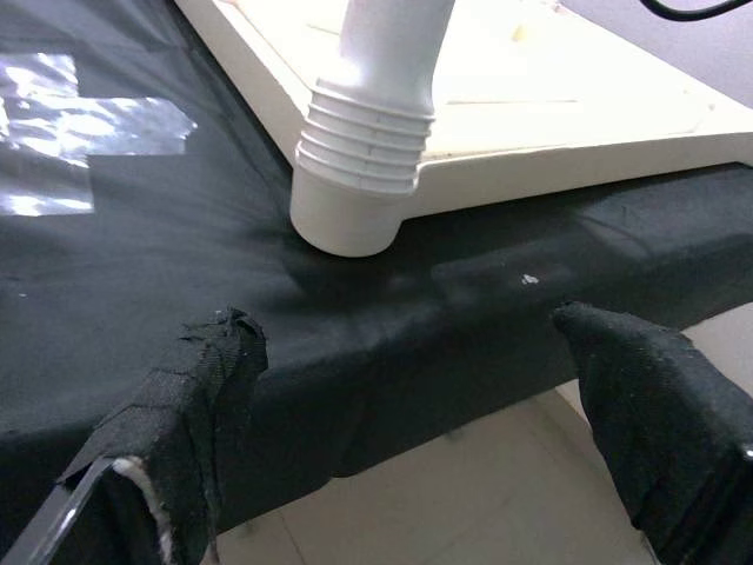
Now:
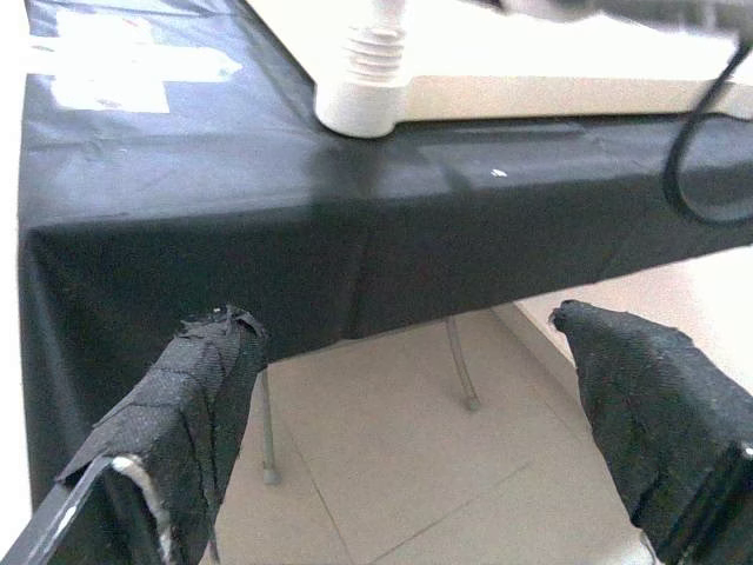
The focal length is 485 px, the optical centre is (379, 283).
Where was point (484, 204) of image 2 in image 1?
[504, 323]
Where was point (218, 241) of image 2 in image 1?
hidden
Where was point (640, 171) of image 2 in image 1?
[670, 253]
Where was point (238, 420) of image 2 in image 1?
on the gripper
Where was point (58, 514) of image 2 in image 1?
on the gripper
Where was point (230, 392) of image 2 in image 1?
on the gripper
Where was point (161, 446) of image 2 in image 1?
on the gripper
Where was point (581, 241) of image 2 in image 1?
hidden
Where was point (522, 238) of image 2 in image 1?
[543, 346]
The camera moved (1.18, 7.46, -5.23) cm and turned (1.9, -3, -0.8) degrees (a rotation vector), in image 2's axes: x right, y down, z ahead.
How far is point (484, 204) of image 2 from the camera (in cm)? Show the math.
In image 1: (504, 323)
Lens distortion: small
Without the rotation = (504, 323) rotated by (-1.9, 3, 0.8) degrees = (531, 342)
Disparity in y = 342 − 204 = 138 px
Pixels from centre = 342 − 283 = 59 px
Depth = (focal length × move down − pixels from centre × move ahead) ÷ disparity = (485 × 7.46 − 59 × (-5.23)) ÷ 138 = (3618.1 − (-308.57)) ÷ 138 = 3926.67 ÷ 138 = 28.5 cm
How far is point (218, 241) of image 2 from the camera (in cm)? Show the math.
In image 1: hidden, so can't triangulate
Depth by eye ≈ 21.9 cm
